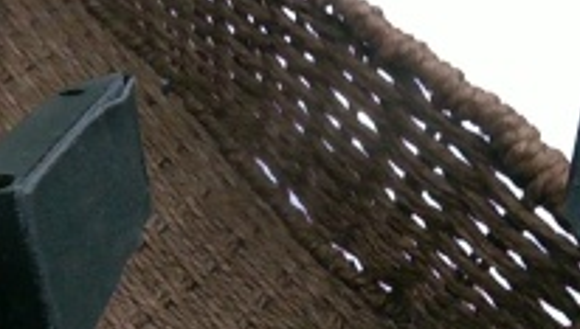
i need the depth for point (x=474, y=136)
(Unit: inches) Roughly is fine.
about 6in

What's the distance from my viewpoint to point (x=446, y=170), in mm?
about 166mm

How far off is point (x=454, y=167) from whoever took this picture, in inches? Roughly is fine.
about 6in

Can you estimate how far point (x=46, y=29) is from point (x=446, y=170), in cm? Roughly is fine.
about 22cm

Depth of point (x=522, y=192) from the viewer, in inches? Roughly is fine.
about 6in

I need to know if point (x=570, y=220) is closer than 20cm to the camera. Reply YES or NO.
YES

